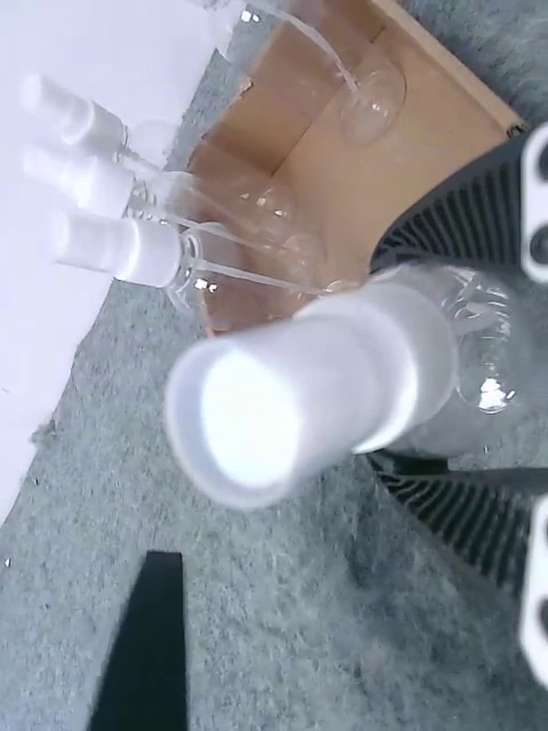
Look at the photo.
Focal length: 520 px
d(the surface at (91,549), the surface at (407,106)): 13.4 inches
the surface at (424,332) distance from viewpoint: 3.8 inches
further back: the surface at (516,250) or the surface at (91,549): the surface at (91,549)
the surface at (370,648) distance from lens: 7.9 inches
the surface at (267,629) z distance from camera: 9.4 inches
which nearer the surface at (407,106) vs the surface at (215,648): the surface at (407,106)
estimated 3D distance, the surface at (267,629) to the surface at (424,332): 7.6 inches
